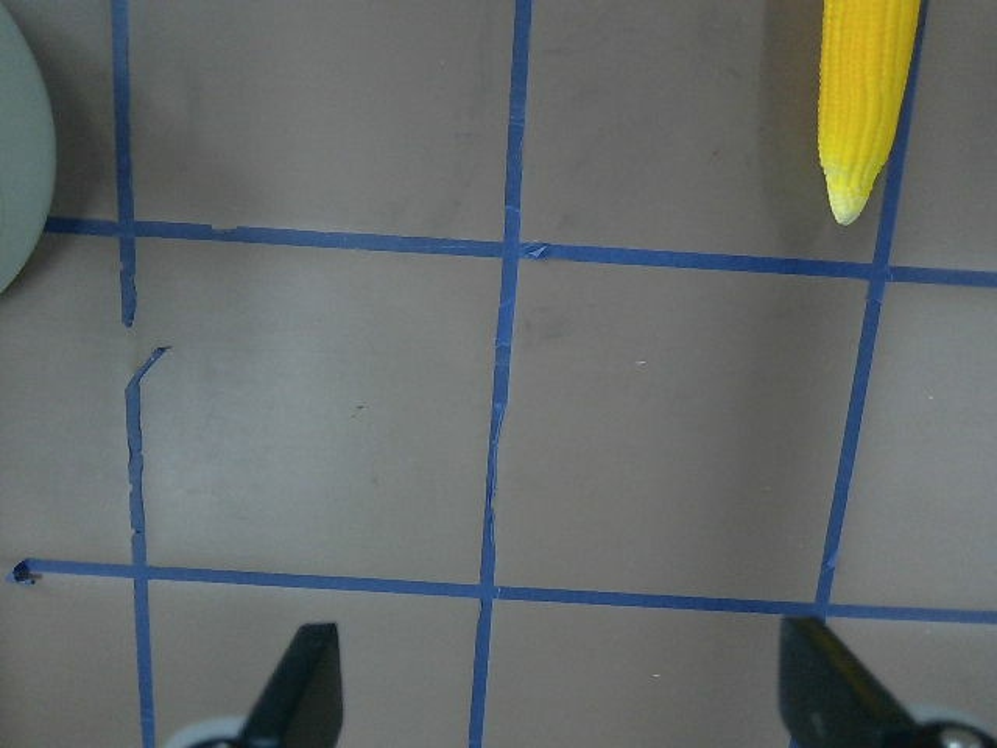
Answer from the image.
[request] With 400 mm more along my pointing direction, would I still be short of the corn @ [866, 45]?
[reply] no
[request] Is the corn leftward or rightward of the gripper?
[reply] right
